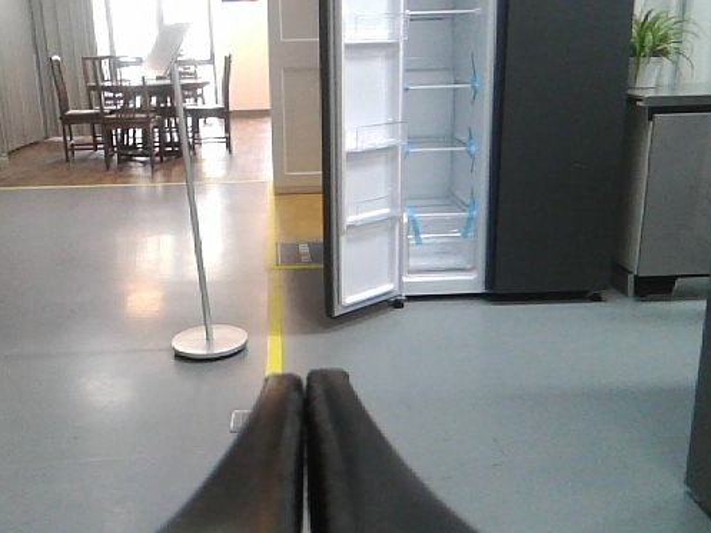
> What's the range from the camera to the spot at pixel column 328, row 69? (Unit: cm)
The spot at pixel column 328, row 69 sits about 236 cm away.
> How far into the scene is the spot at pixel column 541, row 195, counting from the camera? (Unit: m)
Estimated at 2.79 m.
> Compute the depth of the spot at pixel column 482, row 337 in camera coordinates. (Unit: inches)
About 101 in from the camera.
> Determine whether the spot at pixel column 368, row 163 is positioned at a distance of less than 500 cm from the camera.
Yes
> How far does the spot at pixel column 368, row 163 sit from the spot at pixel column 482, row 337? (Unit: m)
Just about 0.74 m.
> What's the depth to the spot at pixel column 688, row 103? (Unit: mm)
The depth is 2771 mm.
